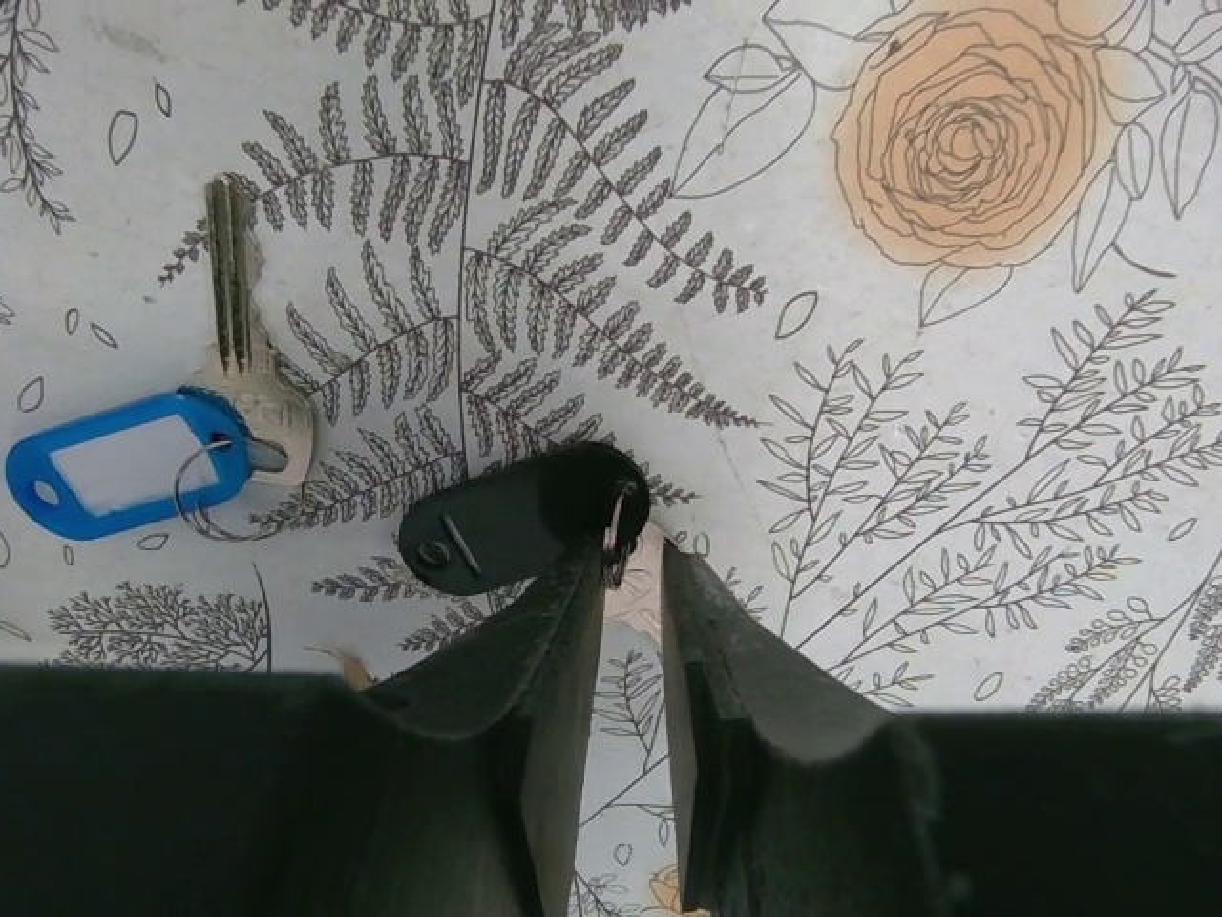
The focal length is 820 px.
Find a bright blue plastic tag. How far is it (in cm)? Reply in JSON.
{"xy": [90, 472], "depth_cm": 15.0}
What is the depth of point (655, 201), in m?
0.128
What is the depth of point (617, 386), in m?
0.141
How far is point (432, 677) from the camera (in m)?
0.085
